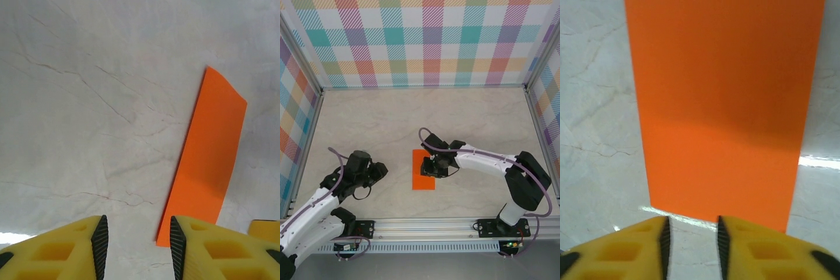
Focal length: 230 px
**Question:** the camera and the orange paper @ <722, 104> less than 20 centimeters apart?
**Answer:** Yes

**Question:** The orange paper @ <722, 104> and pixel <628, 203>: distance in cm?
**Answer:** 12.2

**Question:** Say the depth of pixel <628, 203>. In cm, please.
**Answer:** 19.3

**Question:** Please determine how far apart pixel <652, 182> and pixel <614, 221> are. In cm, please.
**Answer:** 7.3

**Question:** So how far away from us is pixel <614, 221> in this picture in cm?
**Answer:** 21.1

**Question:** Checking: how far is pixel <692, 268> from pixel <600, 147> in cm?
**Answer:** 12.8

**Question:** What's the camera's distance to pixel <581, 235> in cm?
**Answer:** 24.4

